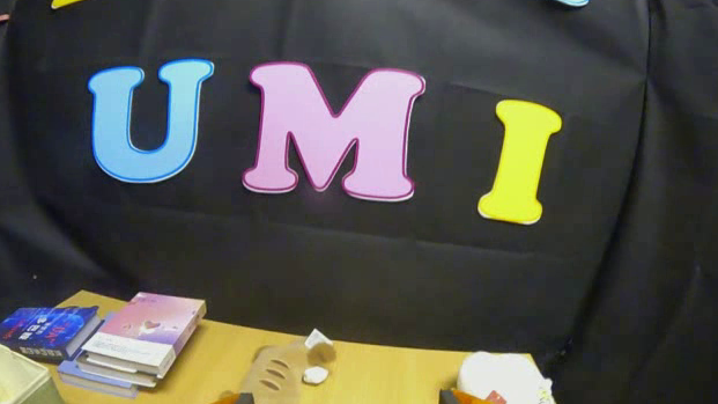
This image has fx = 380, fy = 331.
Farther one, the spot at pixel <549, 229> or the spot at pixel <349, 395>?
the spot at pixel <549, 229>
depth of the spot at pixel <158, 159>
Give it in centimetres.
around 77.0 cm
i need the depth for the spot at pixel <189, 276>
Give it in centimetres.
around 82.6 cm
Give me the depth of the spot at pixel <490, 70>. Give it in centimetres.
around 74.2 cm
